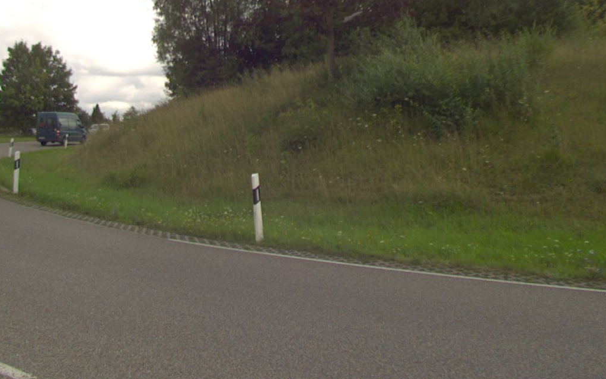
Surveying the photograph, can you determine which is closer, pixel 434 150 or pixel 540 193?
pixel 540 193

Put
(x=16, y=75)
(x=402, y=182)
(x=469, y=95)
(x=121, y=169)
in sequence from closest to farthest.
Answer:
1. (x=402, y=182)
2. (x=469, y=95)
3. (x=121, y=169)
4. (x=16, y=75)

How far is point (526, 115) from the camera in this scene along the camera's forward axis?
46.3ft

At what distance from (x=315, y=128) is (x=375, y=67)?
2.45 m

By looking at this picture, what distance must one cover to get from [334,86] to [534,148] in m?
6.36

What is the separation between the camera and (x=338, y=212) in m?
12.3

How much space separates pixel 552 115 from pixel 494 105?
123 cm

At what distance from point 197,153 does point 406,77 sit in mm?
5996

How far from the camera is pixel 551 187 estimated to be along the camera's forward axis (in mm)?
12327

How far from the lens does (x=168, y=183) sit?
1573 centimetres

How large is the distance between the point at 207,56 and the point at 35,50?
149 feet

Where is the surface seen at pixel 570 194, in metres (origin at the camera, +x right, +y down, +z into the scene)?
(4.81, 0.04, 12.02)

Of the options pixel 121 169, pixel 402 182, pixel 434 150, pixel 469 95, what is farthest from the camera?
pixel 121 169

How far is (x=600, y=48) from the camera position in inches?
791

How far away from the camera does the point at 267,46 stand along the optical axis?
88.2 feet

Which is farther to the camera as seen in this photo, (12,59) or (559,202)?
(12,59)

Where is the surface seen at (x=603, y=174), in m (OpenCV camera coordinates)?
(5.58, -0.33, 12.44)

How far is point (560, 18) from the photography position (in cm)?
2592

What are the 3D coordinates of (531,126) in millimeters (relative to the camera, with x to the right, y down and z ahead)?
(4939, -1407, 14085)

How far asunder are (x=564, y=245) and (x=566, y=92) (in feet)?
23.6

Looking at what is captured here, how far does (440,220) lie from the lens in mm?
11409

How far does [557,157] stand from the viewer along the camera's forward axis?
12.8 metres

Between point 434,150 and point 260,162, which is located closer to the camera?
point 434,150
